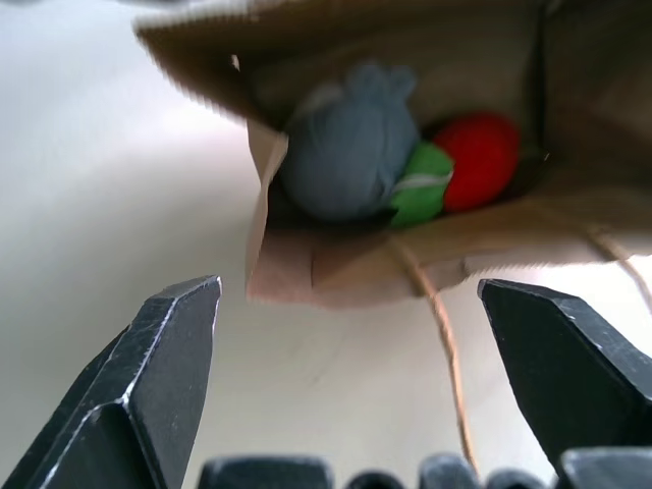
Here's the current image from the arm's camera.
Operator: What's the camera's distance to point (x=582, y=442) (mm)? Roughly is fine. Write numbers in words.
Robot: sixty-eight millimetres
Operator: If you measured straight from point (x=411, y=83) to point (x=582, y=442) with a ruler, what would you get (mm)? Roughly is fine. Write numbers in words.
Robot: one hundred fifty-two millimetres
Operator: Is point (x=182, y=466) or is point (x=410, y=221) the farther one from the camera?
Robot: point (x=410, y=221)
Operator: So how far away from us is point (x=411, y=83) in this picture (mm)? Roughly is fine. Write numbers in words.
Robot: one hundred seventy-seven millimetres
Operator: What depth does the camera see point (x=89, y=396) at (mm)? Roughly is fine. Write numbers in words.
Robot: fifty-seven millimetres
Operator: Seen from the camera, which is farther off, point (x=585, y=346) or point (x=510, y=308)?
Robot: point (x=510, y=308)
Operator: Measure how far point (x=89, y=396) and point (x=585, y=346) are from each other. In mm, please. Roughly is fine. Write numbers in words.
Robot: seventy-nine millimetres
